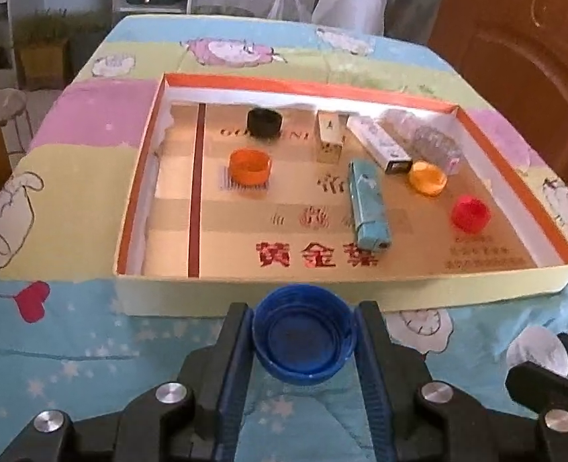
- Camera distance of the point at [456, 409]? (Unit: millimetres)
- 72 mm
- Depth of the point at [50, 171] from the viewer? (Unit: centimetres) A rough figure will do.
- 26 cm
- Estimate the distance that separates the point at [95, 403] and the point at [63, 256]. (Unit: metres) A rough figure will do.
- 0.09 m
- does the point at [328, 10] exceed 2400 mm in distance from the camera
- Nope
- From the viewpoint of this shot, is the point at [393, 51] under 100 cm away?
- Yep
